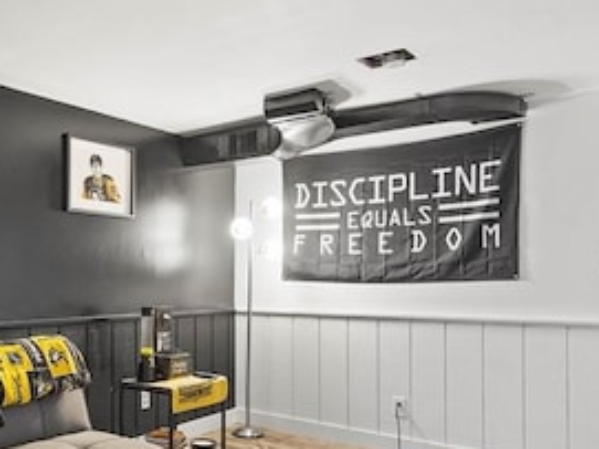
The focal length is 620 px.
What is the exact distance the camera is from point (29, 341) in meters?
2.93

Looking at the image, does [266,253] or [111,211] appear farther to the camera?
[266,253]

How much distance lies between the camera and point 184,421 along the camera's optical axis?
4.40 metres

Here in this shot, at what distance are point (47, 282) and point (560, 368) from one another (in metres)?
3.09

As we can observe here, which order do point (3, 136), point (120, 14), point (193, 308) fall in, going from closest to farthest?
1. point (120, 14)
2. point (3, 136)
3. point (193, 308)

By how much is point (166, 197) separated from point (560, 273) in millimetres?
2575

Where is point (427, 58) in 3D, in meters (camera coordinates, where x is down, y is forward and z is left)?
(-0.81, 3.37, -0.59)

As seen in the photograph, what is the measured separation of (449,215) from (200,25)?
232 centimetres

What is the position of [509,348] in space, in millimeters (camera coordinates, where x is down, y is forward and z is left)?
(788, 4175, -1246)

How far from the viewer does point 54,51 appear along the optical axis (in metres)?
2.87

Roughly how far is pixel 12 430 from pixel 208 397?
4.30ft

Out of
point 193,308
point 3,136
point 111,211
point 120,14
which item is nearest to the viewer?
point 120,14

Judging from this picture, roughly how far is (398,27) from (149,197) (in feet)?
6.99

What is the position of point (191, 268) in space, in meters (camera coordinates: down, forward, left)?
(0.34, 4.69, 0.85)

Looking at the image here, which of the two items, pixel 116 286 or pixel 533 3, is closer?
pixel 533 3

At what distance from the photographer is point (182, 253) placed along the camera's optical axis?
4.60 m

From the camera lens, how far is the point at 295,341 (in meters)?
4.85

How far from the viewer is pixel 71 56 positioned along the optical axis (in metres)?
2.95

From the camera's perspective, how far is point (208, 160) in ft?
14.8

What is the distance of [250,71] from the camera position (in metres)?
3.38

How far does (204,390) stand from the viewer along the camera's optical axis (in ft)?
12.0

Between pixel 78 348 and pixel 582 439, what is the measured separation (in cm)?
300
